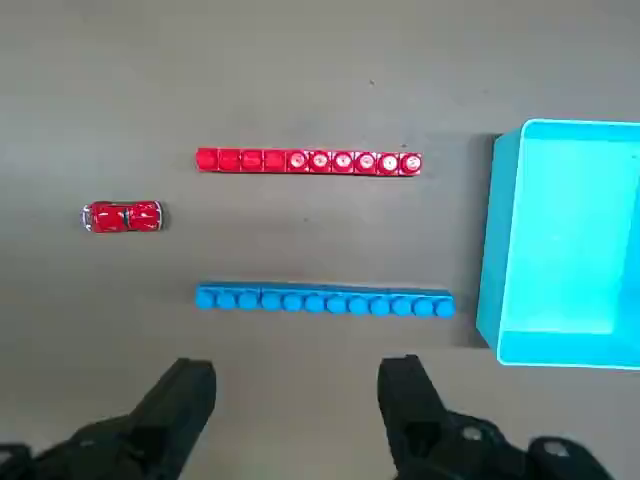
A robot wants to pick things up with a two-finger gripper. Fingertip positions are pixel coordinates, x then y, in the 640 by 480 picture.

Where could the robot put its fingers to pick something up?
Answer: [[123, 196], [127, 236]]

